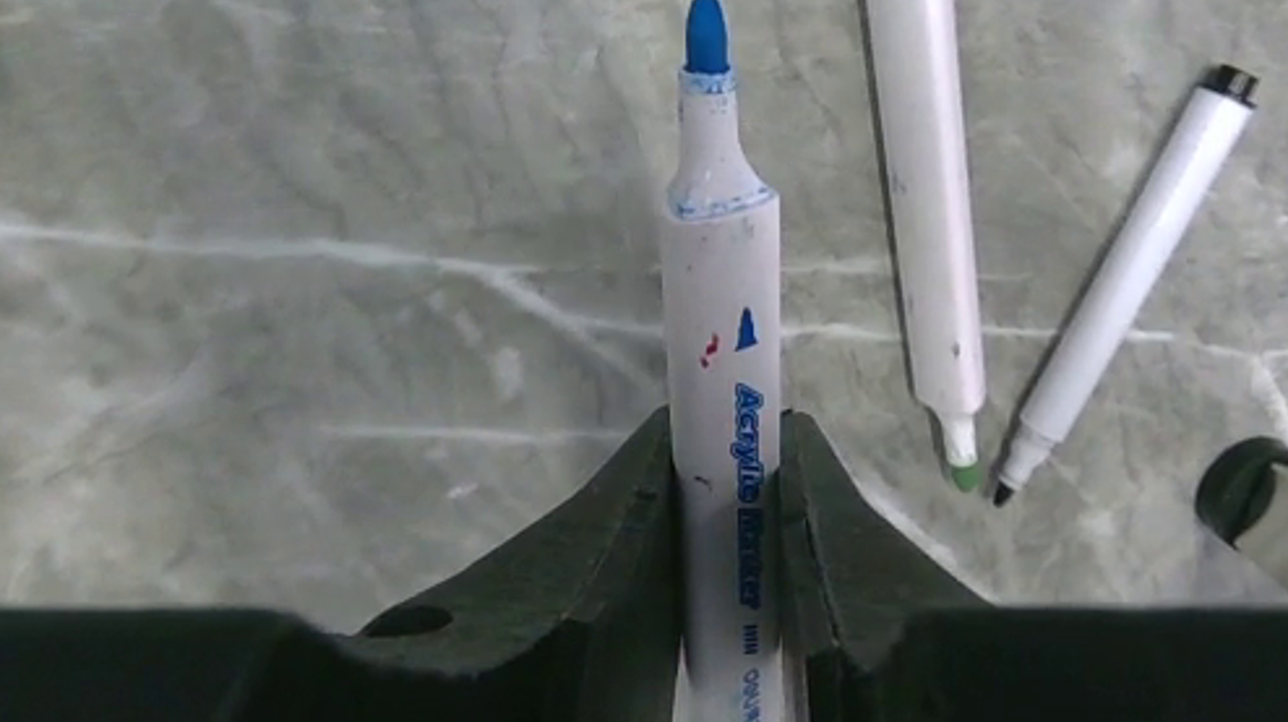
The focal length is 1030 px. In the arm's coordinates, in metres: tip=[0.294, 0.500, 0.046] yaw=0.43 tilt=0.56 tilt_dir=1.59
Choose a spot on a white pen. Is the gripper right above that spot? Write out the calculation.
White pen: at (1221, 108)
Spot straight below the gripper: (731, 431)
Error right in the image ≈ 0.088 m
Error up in the image ≈ 0.040 m
Image right, in the arm's axes = (cos(yaw), sin(yaw)) = (cos(0.43), sin(0.43)) = (0.909, 0.417)
Image up, in the arm's axes = (-sin(yaw), cos(yaw)) = (-0.417, 0.909)
Move = error right × image right + error up × image up = 0.088 × (0.909, 0.417) + 0.040 × (-0.417, 0.909) = (0.063, 0.073) m
New position = tip + move = (0.294, 0.500) + (0.063, 0.073) = (0.357, 0.573) m
Distance to move = √(0.063² + 0.073²) = 0.096 m
Lined up (within 0.02 m)? 0.096 ≥ 0.02, so no
